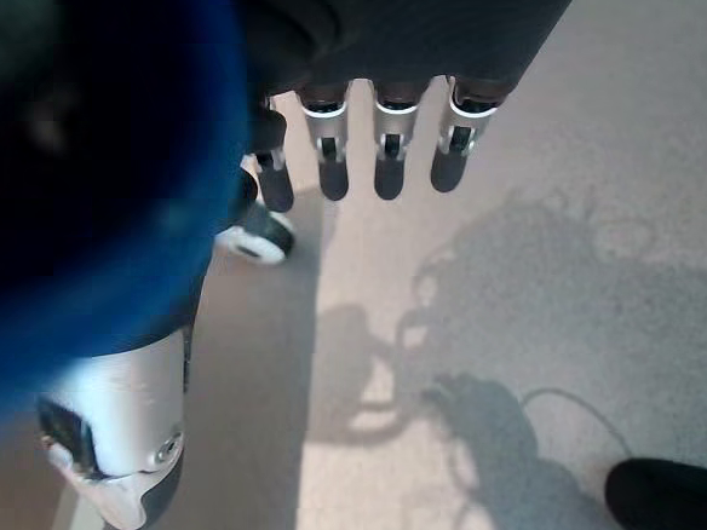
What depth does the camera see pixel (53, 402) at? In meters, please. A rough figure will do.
Around 0.09m
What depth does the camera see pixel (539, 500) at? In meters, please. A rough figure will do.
Around 0.34m
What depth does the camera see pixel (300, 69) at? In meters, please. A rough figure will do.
Around 0.08m
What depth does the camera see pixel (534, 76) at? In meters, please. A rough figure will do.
Around 0.57m
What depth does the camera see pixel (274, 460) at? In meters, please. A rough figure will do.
Around 0.45m
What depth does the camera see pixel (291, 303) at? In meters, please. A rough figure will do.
Around 0.55m
